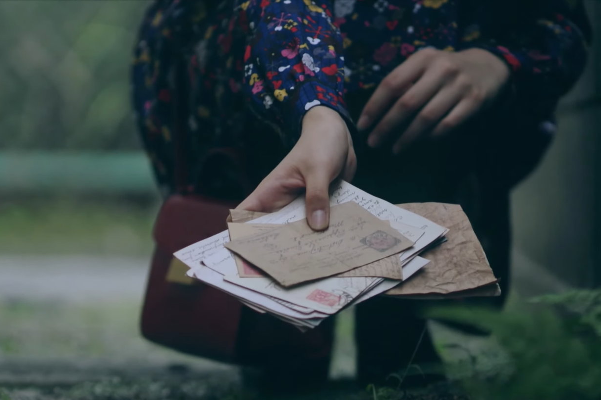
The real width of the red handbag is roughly 0.2m.
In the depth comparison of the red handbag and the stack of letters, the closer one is the stack of letters.
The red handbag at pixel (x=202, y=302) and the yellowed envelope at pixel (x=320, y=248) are 0.3m apart.
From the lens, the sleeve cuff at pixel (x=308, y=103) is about 1.3m away.
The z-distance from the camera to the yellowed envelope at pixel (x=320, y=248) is 1.3m.
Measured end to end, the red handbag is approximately 0.3m.
